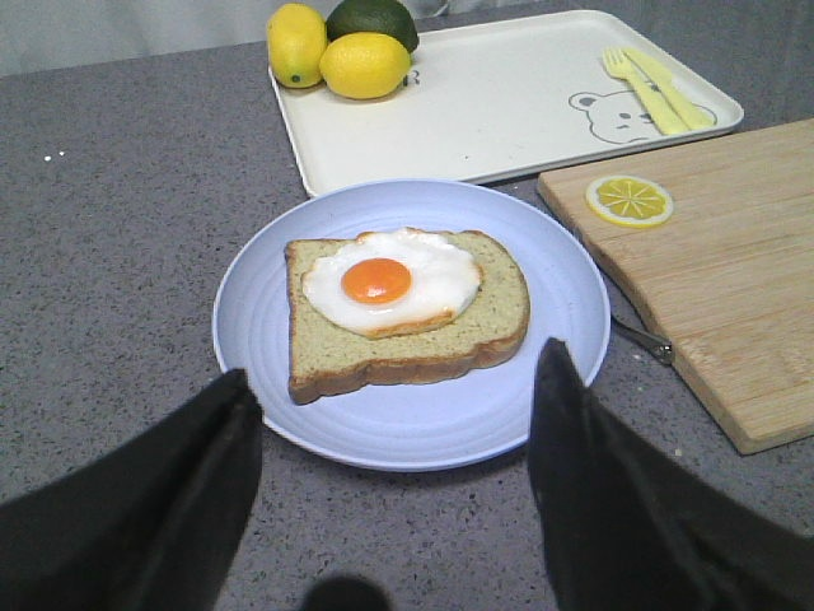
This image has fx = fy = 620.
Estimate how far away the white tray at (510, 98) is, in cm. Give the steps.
Physical span ≈ 37.5 cm
Edges: (292, 141), (677, 62)
Span in the image = √((677 − 292)² + (141 − 62)²) = 393 px
Distance = focal length × physical span / span in the image = 620 × 37.5 / 393 = 59.2 cm
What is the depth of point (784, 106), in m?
0.562
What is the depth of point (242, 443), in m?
0.100
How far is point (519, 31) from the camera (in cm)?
68.8
